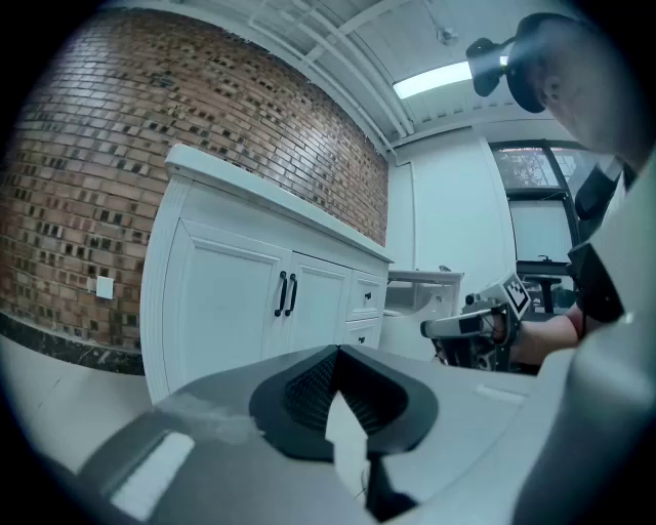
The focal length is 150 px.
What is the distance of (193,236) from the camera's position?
0.268 meters

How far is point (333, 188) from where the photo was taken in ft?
3.992

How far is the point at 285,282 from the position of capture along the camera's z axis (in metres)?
0.423

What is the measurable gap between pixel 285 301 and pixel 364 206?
1420 mm

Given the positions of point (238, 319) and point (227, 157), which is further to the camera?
point (227, 157)

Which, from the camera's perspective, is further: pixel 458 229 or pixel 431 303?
pixel 458 229

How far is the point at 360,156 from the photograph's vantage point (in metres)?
1.520

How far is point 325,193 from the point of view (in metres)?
1.144

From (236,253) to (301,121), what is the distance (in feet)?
4.177

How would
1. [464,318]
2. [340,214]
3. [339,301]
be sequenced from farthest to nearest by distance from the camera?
[340,214], [339,301], [464,318]

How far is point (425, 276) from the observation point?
104.8 cm

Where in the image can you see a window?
[532,174]

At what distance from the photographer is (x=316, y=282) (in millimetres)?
515

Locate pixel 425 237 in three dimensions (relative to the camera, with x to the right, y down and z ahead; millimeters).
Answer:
(1111, -314, 1627)

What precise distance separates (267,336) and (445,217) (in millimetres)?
1993

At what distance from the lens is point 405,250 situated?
1.776 m

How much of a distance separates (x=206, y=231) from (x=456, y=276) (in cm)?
132.7

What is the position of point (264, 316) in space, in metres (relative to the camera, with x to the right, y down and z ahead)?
(-0.177, 0.141, 0.388)
